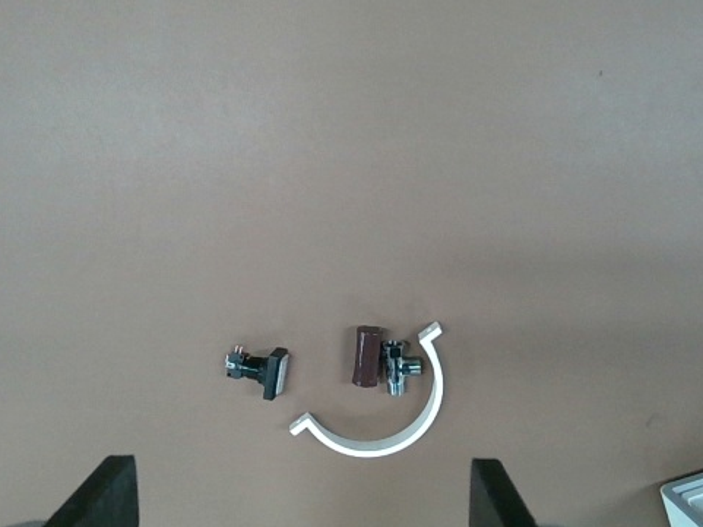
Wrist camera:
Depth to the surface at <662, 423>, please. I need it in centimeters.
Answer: 64.1cm.
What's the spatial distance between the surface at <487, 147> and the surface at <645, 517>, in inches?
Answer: 18.5in.
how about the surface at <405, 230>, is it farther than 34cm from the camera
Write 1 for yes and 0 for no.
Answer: 1
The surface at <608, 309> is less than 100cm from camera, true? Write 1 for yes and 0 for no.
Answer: 1
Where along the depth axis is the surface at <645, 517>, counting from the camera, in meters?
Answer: 0.659m.
